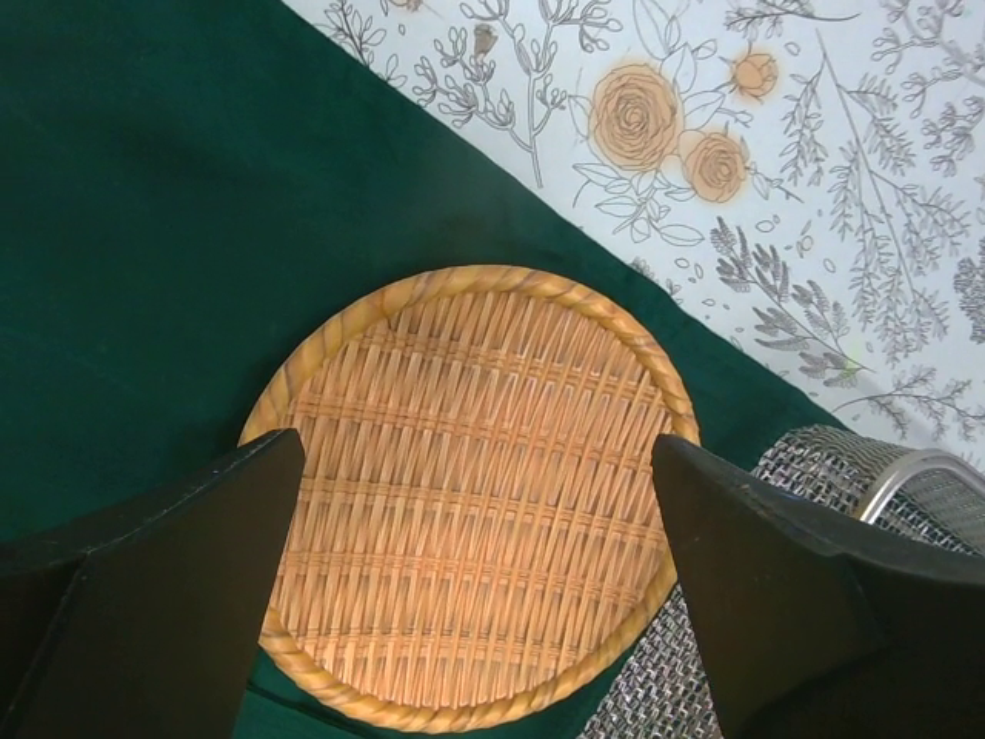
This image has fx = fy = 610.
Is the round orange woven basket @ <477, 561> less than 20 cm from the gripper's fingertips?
yes
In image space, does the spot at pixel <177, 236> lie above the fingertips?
yes
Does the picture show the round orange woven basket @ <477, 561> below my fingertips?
yes
